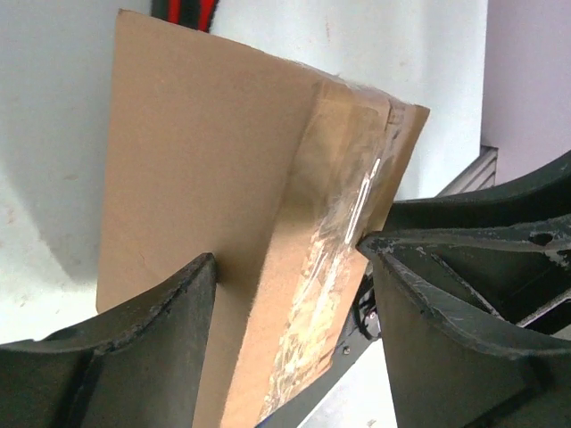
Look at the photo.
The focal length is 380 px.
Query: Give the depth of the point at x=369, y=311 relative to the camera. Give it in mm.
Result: 480
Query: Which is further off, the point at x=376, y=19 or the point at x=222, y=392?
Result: point at x=376, y=19
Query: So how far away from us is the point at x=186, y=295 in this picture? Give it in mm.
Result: 104
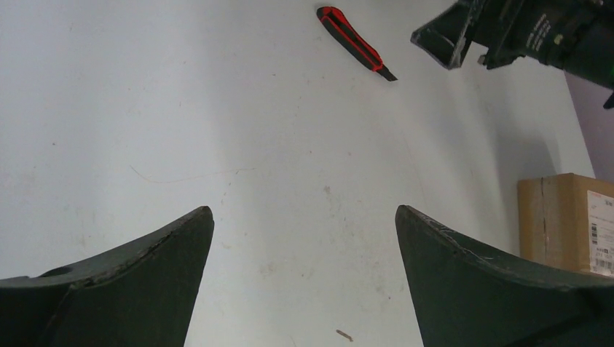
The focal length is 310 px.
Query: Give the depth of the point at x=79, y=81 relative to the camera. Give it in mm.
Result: 420
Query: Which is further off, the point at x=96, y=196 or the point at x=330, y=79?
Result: point at x=330, y=79
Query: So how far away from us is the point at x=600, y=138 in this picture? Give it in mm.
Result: 675
